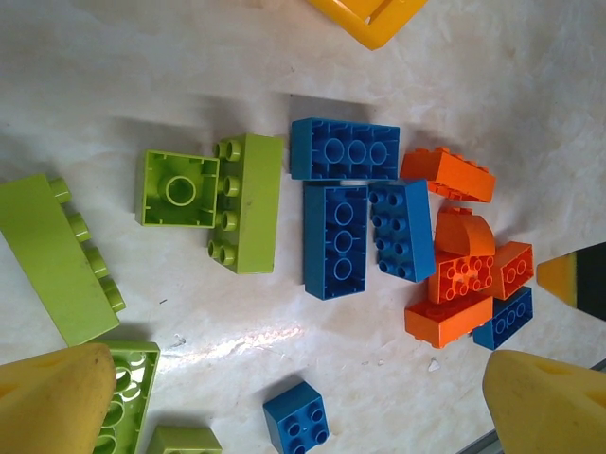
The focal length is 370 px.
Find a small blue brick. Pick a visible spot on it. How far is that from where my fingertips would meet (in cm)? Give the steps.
Where the fingertips would meet: at (299, 366), depth ≈ 9.4 cm
Small blue brick: at (296, 419), depth ≈ 21.7 cm
Ahead = object depth − fingertip depth = 21.7 − 9.4 = 12.3 cm
Right of the fingertips ≈ -0.1 cm
Down from the fingertips ≈ 7.7 cm
Distance = √(ahead² + right² + down²) = √(12.3² + (-0.1)² + 7.7²) = 14.5 cm
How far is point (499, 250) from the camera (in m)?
0.327
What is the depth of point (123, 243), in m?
0.173
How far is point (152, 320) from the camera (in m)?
0.184
